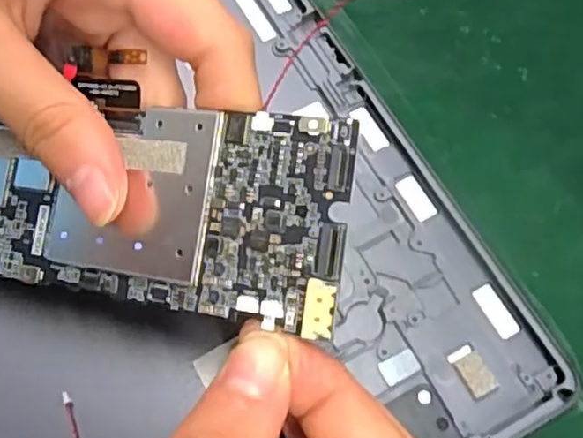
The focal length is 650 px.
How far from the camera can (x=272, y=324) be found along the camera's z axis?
0.443 ft

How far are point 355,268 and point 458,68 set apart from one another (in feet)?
0.34

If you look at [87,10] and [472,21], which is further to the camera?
[472,21]

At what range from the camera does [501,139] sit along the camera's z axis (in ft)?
0.79

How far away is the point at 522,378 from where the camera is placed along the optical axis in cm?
18.4

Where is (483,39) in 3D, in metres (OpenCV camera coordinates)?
(0.072, -0.069, 0.255)

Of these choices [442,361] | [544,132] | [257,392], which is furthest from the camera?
[544,132]

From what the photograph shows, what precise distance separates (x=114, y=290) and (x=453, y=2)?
18.2 cm

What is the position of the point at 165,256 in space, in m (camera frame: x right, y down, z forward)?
(-0.028, 0.008, 0.142)

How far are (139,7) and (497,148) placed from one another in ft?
0.49

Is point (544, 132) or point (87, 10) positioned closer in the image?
point (87, 10)

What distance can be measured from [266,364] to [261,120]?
0.05 metres

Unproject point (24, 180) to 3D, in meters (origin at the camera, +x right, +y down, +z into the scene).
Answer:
(-0.066, -0.009, 0.154)

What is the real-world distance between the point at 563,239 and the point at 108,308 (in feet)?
0.49

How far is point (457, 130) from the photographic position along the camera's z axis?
23.9 centimetres

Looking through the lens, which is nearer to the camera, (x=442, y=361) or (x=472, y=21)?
(x=442, y=361)

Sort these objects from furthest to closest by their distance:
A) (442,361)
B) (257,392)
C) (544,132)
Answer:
(544,132), (442,361), (257,392)

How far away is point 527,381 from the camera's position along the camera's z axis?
0.603 ft

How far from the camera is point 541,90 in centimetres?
25.0

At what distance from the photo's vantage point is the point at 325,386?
5.29 inches

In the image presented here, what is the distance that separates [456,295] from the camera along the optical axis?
0.625 ft

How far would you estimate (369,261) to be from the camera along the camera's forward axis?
189 mm

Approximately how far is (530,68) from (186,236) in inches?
6.64
